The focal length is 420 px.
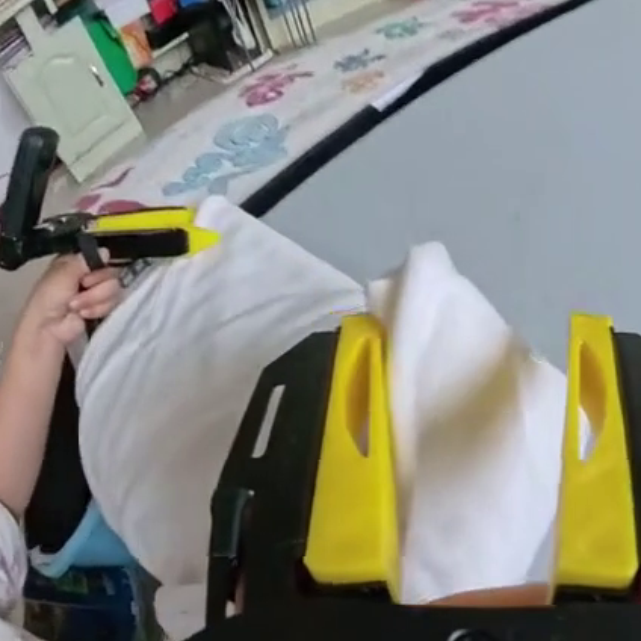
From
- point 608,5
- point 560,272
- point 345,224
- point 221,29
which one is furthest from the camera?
point 221,29

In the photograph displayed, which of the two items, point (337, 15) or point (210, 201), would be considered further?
point (337, 15)

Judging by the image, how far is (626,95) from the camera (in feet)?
2.551

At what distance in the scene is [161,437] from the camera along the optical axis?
698 millimetres

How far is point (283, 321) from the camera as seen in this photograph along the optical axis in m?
0.721

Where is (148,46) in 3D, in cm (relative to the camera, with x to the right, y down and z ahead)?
(-243.4, -332.4, 477.6)

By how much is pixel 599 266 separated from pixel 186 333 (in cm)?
72.4

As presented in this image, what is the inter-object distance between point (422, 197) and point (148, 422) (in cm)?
63.6

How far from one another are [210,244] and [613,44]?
4.225 ft

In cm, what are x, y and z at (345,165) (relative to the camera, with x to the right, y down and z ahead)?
(4.1, -33.9, 91.6)

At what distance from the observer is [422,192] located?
786 mm

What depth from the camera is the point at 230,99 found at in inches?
59.76

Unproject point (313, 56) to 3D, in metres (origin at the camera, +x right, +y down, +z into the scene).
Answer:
(-0.095, -1.033, 1.550)

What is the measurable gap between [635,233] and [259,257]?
2.273 feet

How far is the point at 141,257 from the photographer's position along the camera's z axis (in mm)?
936

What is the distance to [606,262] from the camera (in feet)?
1.836

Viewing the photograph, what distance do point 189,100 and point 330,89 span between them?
4414 millimetres

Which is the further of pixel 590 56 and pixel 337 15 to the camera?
pixel 337 15

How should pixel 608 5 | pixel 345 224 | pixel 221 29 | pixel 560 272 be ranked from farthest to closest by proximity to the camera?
pixel 221 29 > pixel 608 5 > pixel 345 224 > pixel 560 272

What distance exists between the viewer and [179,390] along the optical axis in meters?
0.731

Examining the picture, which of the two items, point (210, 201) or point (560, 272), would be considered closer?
point (560, 272)

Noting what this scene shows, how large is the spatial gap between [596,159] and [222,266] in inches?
30.76

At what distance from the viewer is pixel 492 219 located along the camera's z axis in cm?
68.6
